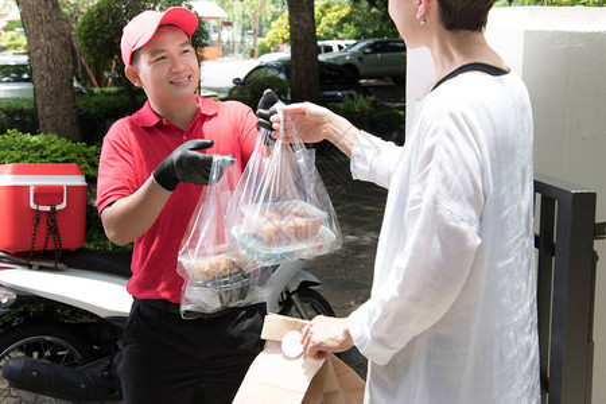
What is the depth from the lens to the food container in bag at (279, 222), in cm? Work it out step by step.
Edge pixels: (243, 224), (327, 217)
True size across the line of sight ≈ 24.9 cm
Size in pixels = √((327 - 243)² + (224 - 217)²) = 84 px
Focal length ≈ 670 px
Distance = focal length × true size / size in pixels = 670 × 24.9 / 84 = 198.6 cm
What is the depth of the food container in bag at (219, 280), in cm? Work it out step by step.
Edge pixels: (183, 284), (256, 284)
True size across the line of sight ≈ 22.2 cm
Size in pixels = 256 - 183 = 73 px
Distance = focal length × true size / size in pixels = 670 × 22.2 / 73 = 203.8 cm
